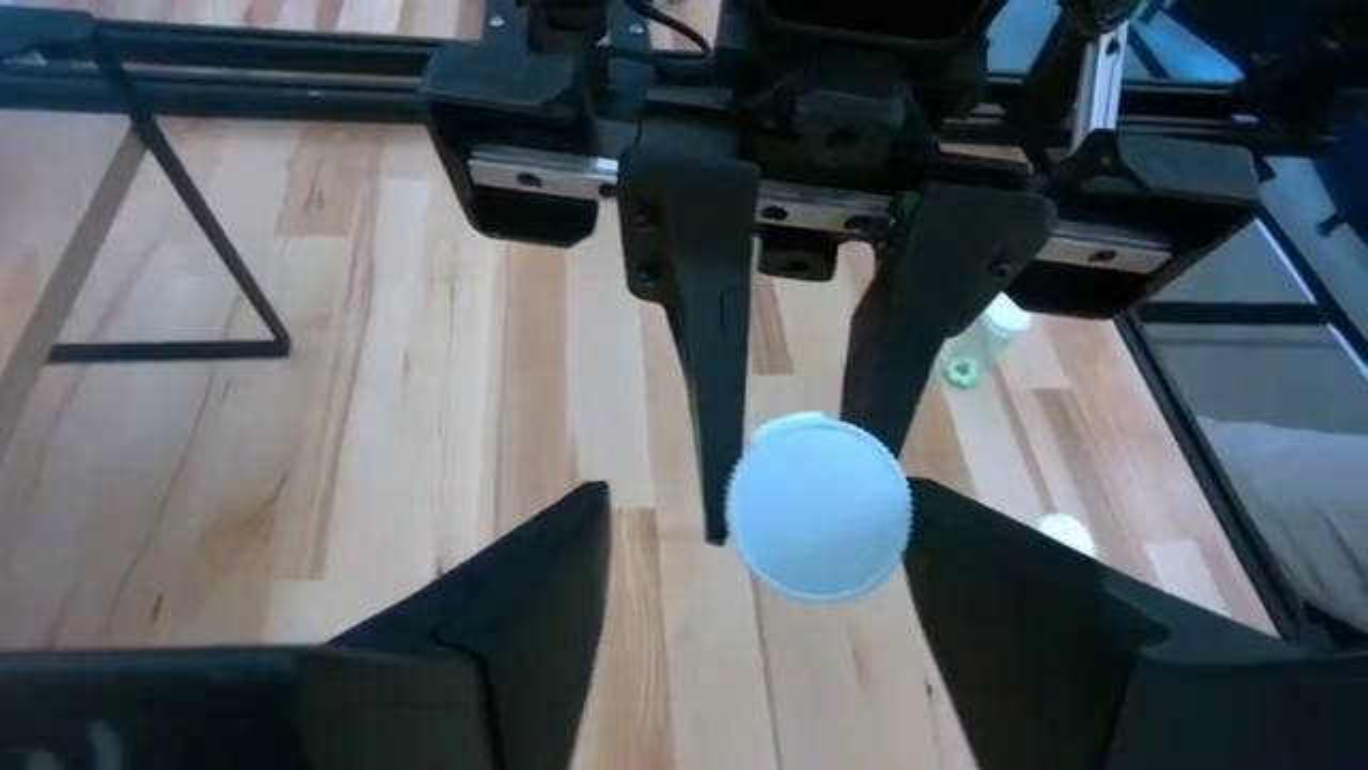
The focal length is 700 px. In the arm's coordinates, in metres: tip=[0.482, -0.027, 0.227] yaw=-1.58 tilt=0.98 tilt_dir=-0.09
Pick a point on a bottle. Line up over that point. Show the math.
Bottle: pixel (975, 362)
Where the gripper would land: (755, 512)
Offset right in the image ≈ 0.187 m
Offset up in the image ≈ 0.208 m
Image right, in the arm's axes = (cos(yaw), sin(yaw)) = (cos(-1.58), sin(-1.58)) = (-0.009, -1.000)
Image up, in the arm's axes = (-sin(yaw), cos(yaw)) = (1.000, -0.009)
Move = offset right × image right + offset up × image up = 0.187 × (-0.009, -1.000) + 0.208 × (1.000, -0.009) = (0.206, -0.189) m
New position = tip + move = (0.482, -0.027) + (0.206, -0.189) = (0.688, -0.216) m
Length of the move = √(0.206² + (-0.189)²) = 0.280 m
Lined up already (within 0.02 m)? 0.280 ≥ 0.02, so no
